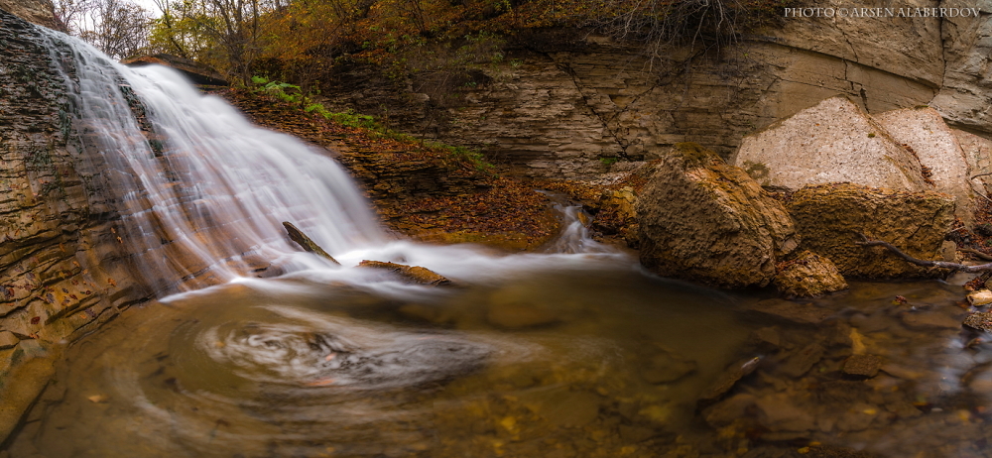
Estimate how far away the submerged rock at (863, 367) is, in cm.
356.9
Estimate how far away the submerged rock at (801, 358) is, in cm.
376.2
